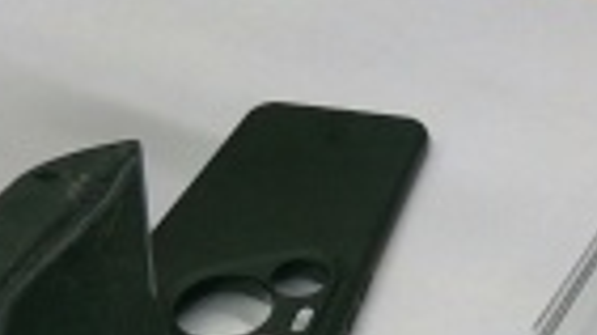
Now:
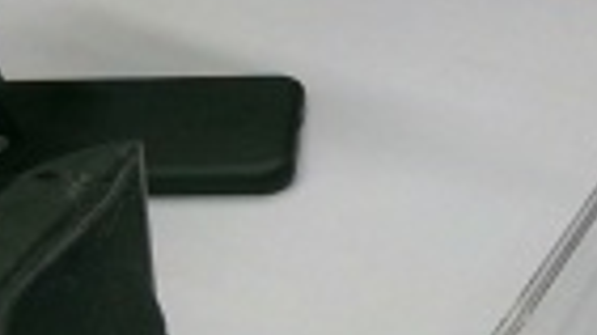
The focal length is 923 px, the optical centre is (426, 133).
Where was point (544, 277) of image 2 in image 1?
[556, 309]
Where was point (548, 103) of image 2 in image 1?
[556, 127]
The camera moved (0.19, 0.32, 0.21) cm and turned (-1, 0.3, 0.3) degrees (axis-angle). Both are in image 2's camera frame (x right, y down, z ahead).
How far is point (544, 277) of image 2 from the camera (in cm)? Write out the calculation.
In image 1: (556, 309)
Lens distortion: small
Corrected for the turn = (556, 309) rotated by (1, -0.3, -0.3) degrees = (552, 292)
Disparity in y = 292 - 277 = 15 px
Pixels from centre = 292 - 133 = 159 px
Depth = (focal length * move down - pixels from centre * move ahead) / disparity = (923 * 0.32 - 159 * 0.21) / 15 = (295.36 - 33.39) / 15 = 261.97 / 15 = 17.5 cm
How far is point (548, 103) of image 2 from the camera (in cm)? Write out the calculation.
In image 1: (556, 127)
Lens distortion: small
Corrected for the turn = (556, 127) rotated by (1, -0.3, -0.3) degrees = (551, 110)
Disparity in y = 110 - 103 = 7 px, too small to triangulate
Depth ~ 39.2 cm
